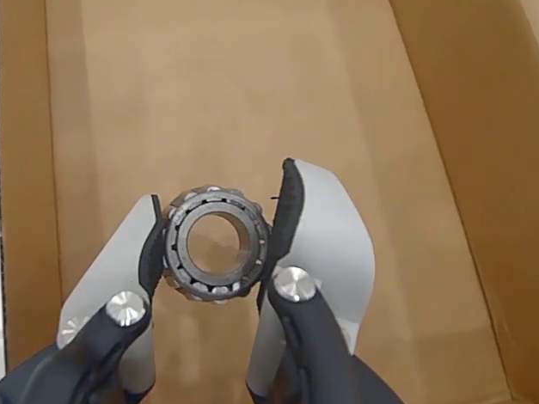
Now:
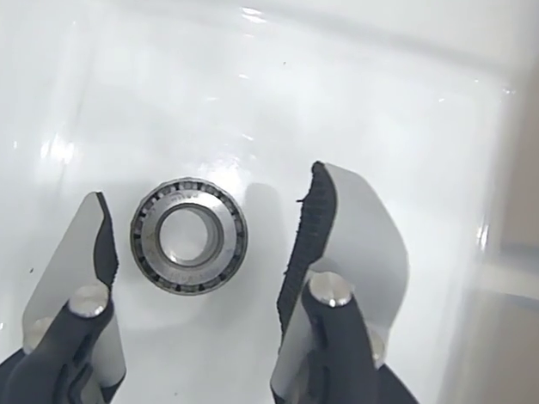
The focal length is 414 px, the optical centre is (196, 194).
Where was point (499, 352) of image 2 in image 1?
out of view
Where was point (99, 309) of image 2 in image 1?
on the gripper
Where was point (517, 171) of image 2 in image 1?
out of view
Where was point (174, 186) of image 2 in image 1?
out of view
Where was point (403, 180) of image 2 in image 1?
out of view
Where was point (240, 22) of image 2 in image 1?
out of view
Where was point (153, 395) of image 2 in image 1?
out of view
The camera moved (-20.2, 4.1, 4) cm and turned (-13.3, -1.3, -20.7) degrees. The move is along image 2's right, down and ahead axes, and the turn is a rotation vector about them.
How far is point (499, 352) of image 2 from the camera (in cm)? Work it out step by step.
In image 1: out of view, so can't triangulate
Estimated depth ≈ 13.9 cm
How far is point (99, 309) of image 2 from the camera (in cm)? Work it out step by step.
In image 1: it moves with the camera, so can't triangulate
Estimated depth ≈ 8.6 cm
